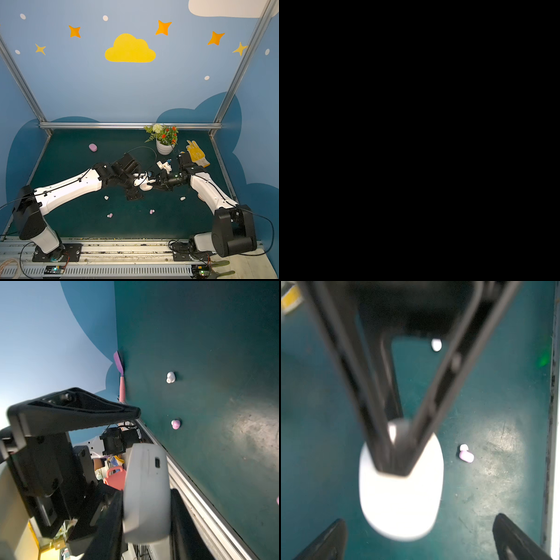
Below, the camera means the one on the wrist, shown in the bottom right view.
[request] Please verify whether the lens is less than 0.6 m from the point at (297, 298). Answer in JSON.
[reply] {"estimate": true}
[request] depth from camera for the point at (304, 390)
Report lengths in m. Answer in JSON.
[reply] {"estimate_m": 0.288}
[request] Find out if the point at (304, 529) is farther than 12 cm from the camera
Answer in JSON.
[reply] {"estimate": true}
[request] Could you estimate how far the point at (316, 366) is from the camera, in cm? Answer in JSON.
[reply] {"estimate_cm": 29.6}
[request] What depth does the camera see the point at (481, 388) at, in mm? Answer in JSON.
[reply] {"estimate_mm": 269}
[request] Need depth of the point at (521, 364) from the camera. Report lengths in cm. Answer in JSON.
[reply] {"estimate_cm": 27.5}
